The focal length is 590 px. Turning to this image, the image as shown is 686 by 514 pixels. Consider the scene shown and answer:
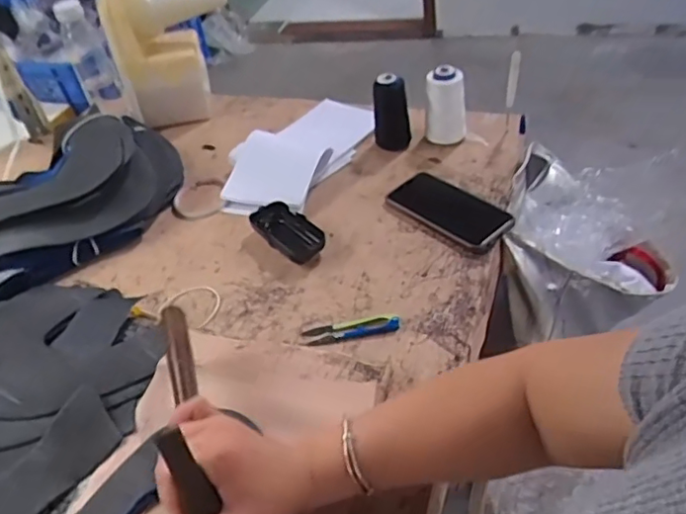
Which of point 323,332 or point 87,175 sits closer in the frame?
point 323,332

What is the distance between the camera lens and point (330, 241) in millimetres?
717

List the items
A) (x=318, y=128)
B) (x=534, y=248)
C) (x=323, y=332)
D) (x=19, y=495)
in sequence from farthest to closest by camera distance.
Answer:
(x=318, y=128), (x=534, y=248), (x=323, y=332), (x=19, y=495)

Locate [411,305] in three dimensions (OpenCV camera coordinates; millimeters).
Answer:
(73, 52, 628)

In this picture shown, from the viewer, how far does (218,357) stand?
0.580 metres

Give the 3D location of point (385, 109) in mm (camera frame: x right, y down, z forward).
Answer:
(59, -208, 831)

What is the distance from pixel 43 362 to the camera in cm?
57.4

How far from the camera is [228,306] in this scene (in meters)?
0.660

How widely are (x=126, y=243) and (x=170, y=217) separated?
7.0 cm

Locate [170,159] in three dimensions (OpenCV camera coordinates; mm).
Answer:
(-246, -139, 843)

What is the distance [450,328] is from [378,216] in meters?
0.201

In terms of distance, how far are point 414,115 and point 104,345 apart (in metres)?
0.561

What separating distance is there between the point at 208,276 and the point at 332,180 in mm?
224

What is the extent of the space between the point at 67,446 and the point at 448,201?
0.496 meters

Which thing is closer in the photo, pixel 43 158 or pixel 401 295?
pixel 401 295

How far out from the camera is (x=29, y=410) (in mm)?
535

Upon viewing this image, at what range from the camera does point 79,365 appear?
1.892 ft

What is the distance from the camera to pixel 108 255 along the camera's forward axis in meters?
0.747

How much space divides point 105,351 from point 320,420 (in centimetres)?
23.6

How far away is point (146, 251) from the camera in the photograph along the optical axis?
2.479 ft

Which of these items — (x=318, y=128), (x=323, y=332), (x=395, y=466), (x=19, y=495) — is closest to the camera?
(x=395, y=466)

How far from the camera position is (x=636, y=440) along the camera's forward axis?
33.2 centimetres
